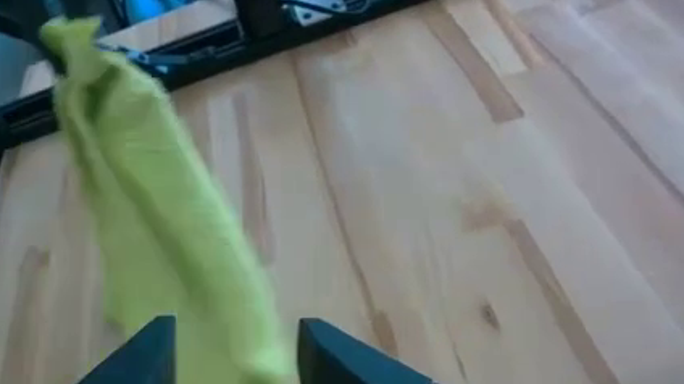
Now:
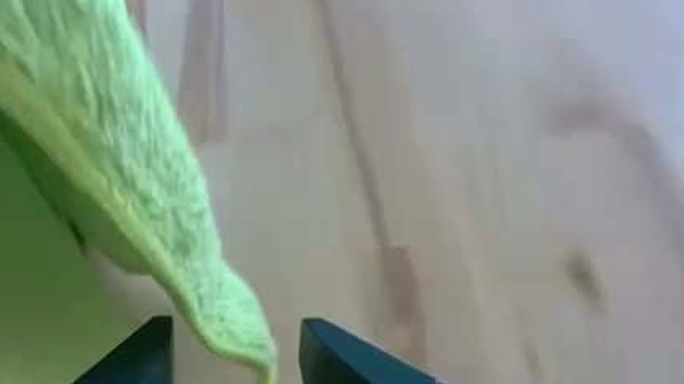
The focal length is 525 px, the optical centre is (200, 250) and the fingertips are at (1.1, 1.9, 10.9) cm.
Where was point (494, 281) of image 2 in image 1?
[437, 324]
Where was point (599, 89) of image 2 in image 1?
[497, 199]
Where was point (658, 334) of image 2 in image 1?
[534, 345]
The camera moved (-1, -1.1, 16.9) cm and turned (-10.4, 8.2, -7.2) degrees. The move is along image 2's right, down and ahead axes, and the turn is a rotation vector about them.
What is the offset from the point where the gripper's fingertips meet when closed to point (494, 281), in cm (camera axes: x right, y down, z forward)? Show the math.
Match in image 1: (437, 324)
Lens distortion: small
With the camera's turn undone = (437, 324) rotated by (10.4, -8.2, 7.2) degrees = (345, 250)
Disparity in x = 345 - 494 = -149 px
Pixels from centre = 345 - 200 = 145 px
Depth = (focal length * move right - pixels from centre * move ahead) / disparity = (525 * (-1) - 145 * 16.9) / (-149) = (-525 - 2450.5) / (-149) = -2975.5 / (-149) = 20.0 cm
Right of the camera = (x - centre x) * depth / focal length = (494 - 200) * 20.0 / 525 = 11.2 cm
Down from the camera = (y - centre y) * depth / focal length = (281 - 250) * 20.0 / 525 = 1.2 cm
From the fingertips = (right, down, depth) - fingertips = (11.2, 1.2, 20.0) - (1.1, 1.9, 10.9) = (10.1, -0.7, 9.1) cm
Would closing now pinch that exact spot? no
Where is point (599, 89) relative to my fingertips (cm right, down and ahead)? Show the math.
Match in image 1: (497, 199)
Lens distortion: small
With the camera's turn undone = (497, 199) rotated by (10.4, -8.2, 7.2) degrees = (421, 139)
Disparity in x = 421 - 599 = -178 px
Pixels from centre = 421 - 200 = 221 px
Depth = (focal length * move right - pixels from centre * move ahead) / disparity = (525 * (-1) - 221 * 16.9) / (-178) = (-525 - 3734.9) / (-178) = -4259.9 / (-178) = 23.9 cm
Right of the camera: about 18.4 cm
Down from the camera: about -7.4 cm
From the fingertips = (right, down, depth) - fingertips = (18.4, -7.4, 23.9) - (1.1, 1.9, 10.9) = (17.3, -9.3, 13.0) cm
Would closing now pinch that exact spot? no
